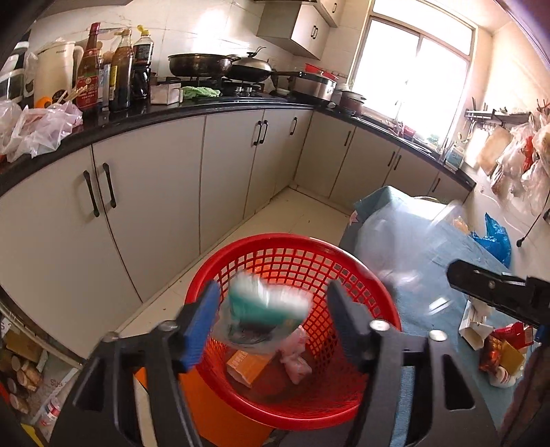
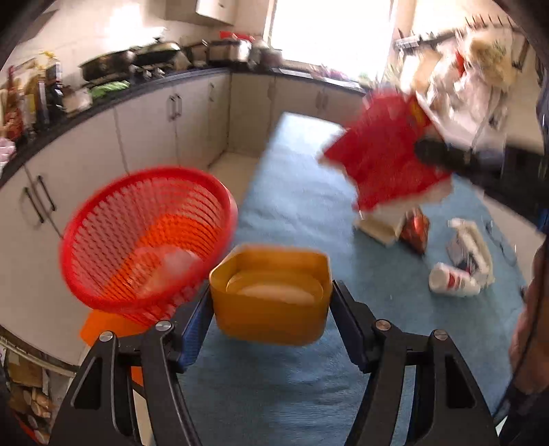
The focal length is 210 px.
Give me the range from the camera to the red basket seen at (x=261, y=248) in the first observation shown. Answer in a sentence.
The camera is 23.9 cm from the red basket seen at (x=261, y=248) in the first observation shown.

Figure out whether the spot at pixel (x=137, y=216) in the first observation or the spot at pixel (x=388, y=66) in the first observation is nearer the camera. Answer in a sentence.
The closer one is the spot at pixel (x=137, y=216) in the first observation.

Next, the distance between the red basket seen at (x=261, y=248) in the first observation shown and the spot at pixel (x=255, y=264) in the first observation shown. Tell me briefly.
Estimated: 2.4 cm.

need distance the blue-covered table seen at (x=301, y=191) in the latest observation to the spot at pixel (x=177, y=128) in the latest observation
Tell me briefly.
They're about 100.1 cm apart.

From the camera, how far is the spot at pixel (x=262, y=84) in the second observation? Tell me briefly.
Estimated at 133.7 cm.

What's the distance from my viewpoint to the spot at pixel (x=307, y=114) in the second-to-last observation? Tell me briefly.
Roughly 137.2 cm.

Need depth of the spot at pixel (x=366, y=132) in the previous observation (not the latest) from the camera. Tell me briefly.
Around 135.0 cm.

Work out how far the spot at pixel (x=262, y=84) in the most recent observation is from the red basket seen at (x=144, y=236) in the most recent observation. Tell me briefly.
It comes to 153.3 cm.

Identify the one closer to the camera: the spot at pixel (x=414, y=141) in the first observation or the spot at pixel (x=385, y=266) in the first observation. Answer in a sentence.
The spot at pixel (x=385, y=266) in the first observation is the nearer one.

